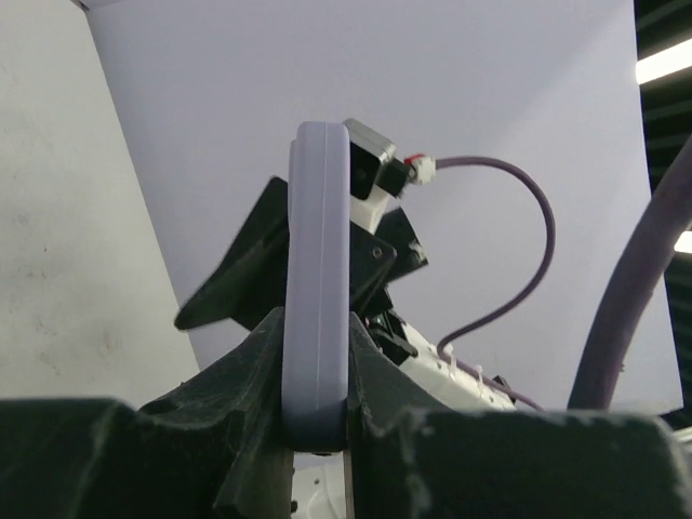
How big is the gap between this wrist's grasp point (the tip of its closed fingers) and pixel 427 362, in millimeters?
322

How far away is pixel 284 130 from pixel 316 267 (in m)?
0.760

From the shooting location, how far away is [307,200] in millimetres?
105

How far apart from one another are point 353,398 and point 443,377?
1.290ft

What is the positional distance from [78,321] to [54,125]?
0.788 ft

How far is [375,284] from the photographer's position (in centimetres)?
31.5

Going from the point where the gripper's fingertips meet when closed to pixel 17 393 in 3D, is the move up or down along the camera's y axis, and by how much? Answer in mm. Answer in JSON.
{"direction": "down", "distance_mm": 90}

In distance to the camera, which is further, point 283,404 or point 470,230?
point 470,230

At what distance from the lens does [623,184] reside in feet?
2.855

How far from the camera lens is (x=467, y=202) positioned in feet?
2.811

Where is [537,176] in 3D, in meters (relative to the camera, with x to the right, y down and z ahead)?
(0.348, -0.150, 0.856)

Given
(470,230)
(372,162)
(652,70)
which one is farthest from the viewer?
(652,70)

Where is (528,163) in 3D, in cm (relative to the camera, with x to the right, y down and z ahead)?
(32.9, -17.3, 85.3)

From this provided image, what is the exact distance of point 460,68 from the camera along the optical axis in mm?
826

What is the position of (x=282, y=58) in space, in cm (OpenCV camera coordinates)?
(-10.9, -34.6, 80.6)

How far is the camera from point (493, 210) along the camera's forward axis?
0.865 metres

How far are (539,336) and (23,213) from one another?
835mm

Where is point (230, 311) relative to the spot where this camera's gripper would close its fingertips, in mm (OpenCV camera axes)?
(-64, 14, 145)

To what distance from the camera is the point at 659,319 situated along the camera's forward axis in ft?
3.124

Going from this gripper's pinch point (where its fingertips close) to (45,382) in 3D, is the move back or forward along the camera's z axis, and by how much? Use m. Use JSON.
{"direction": "forward", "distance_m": 0.257}

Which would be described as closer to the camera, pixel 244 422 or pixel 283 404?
pixel 244 422

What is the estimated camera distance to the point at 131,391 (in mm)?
548

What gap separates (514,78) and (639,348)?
1.961 ft

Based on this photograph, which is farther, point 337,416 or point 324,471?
point 324,471

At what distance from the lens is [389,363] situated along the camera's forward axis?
0.095m

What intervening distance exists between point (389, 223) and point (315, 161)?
0.286 m

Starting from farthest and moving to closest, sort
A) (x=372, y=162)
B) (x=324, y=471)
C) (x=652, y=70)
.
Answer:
(x=652, y=70)
(x=324, y=471)
(x=372, y=162)
